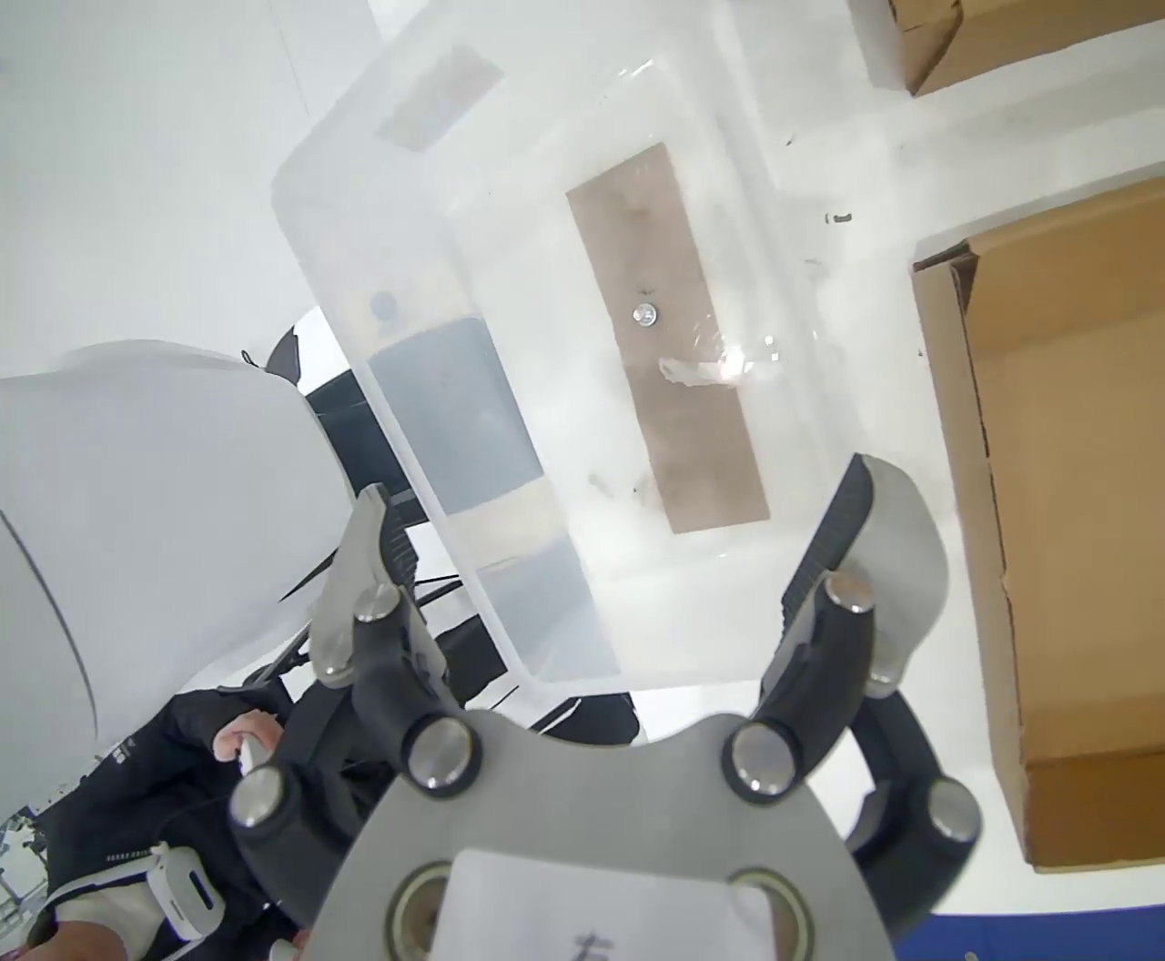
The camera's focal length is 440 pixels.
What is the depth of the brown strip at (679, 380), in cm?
25.3
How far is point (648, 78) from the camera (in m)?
0.21
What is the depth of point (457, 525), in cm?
23.5
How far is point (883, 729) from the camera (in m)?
0.07
